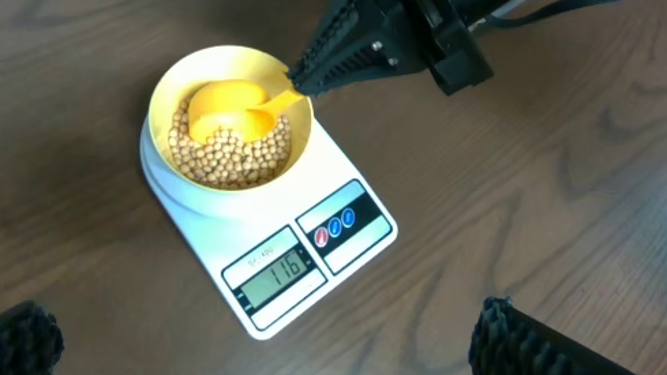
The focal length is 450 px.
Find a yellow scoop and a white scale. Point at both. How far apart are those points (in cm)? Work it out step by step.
Yellow scoop: at (231, 104), depth ~ 31.6 cm
White scale: at (280, 255), depth ~ 35.1 cm
Gap in the image plane ~ 11.9 cm
Depth gap = 35.1 - 31.6 = 3.5 cm
Straight-line distance = sqrt(gap in the image plane**2 + depth gap**2) = sqrt(11.9**2 + 3.5**2) = 12.4 cm
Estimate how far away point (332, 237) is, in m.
0.36
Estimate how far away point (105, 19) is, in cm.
44.2
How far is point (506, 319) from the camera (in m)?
0.09
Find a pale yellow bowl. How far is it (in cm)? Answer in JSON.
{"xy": [218, 63], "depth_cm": 34.4}
